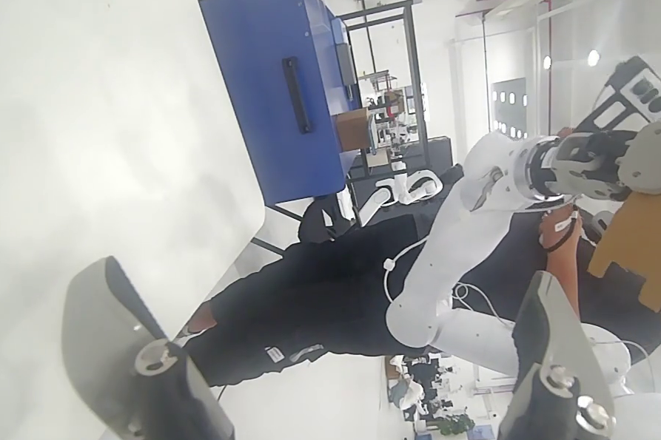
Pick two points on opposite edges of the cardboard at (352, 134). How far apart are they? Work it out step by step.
Actual span ~ 8.5 cm
Edges: (350, 112), (355, 149)
Span in pixels = sqrt((355 - 350)**2 + (149 - 112)**2) = 37 px
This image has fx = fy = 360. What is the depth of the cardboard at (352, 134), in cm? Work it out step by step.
Depth = focal length * actual span / span in pixels = 360 * 8.5 / 37 = 82.7 cm
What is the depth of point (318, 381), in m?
3.072
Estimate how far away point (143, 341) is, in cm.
7.7
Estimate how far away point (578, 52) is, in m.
5.667
